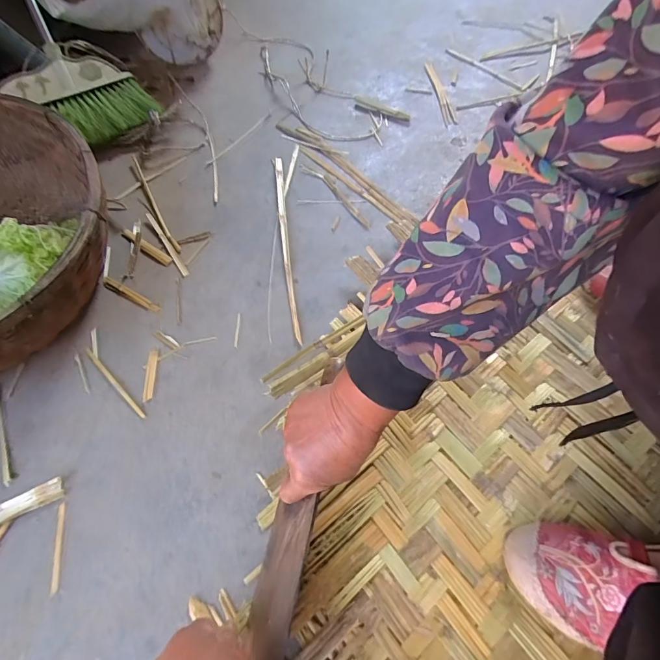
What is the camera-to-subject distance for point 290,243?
0.632m

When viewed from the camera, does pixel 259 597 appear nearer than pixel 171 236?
Yes

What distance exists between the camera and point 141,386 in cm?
51.1

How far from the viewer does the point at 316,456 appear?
328 mm

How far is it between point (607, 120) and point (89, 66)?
0.916 metres

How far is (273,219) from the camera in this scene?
0.662m

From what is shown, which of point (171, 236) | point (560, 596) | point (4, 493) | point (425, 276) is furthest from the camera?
point (171, 236)

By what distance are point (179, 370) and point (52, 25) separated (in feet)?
2.492

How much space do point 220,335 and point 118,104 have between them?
1.830ft

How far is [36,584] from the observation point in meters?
0.396

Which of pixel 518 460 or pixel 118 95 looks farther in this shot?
pixel 118 95

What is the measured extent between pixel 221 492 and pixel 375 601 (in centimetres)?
19.6

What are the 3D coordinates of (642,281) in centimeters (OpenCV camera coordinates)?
(12.3, -1.9, 15.2)

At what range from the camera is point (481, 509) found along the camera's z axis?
1.380ft

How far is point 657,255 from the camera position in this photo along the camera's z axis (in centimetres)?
14.2

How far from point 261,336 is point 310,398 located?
22.4 centimetres

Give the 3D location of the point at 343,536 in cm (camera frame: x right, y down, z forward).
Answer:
(1.4, 21.8, 40.8)

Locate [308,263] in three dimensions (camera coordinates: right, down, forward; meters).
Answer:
(-0.035, -0.106, 0.614)

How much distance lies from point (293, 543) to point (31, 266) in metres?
0.504

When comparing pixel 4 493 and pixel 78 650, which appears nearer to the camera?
pixel 78 650

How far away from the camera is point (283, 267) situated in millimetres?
607

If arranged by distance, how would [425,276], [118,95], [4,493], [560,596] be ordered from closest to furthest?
[425,276] < [560,596] < [4,493] < [118,95]

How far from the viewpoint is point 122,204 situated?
0.660 meters
